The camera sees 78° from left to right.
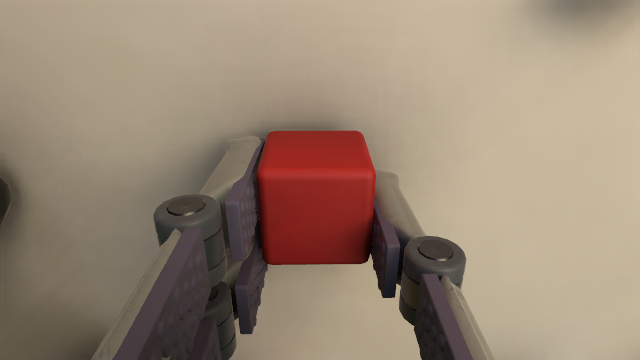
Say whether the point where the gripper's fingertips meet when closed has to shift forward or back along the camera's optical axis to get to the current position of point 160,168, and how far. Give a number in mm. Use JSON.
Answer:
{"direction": "forward", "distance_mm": 20}

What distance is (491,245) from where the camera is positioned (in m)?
0.177

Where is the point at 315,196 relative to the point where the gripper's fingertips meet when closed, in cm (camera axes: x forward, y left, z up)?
(-2.1, 0.0, 0.8)

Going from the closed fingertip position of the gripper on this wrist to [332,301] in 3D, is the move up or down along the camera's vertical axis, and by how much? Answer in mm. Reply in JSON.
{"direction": "down", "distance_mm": 46}

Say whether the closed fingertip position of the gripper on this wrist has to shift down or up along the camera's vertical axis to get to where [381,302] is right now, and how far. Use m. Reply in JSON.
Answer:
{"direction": "down", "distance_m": 0.047}

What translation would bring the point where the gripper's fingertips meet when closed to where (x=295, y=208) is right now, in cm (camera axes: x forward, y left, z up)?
(-1.9, 0.5, 0.4)

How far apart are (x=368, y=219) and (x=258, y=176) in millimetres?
34

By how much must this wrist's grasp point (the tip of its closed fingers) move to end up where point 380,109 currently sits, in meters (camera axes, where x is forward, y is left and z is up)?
(0.013, -0.024, 0.038)

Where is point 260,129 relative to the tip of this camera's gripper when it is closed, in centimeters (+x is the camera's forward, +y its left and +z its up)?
(1.5, 2.1, 3.1)

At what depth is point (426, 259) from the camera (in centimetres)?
9.5

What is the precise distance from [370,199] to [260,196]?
3.1 cm

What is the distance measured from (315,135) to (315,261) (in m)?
0.041

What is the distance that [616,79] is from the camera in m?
0.143

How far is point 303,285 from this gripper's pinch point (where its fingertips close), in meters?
0.063

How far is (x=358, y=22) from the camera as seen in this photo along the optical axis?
131 millimetres

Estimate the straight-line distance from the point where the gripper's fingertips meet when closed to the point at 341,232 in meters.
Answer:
0.017

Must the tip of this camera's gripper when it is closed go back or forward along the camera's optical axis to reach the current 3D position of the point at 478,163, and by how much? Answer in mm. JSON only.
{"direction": "forward", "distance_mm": 25}

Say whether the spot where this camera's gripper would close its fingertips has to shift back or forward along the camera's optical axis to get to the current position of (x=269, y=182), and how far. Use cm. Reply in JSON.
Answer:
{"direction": "back", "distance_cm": 2.3}

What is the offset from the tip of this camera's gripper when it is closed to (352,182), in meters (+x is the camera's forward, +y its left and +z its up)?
(-0.023, -0.011, 0.012)

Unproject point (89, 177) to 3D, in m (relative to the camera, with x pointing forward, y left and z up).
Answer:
(0.153, 0.089, 0.001)
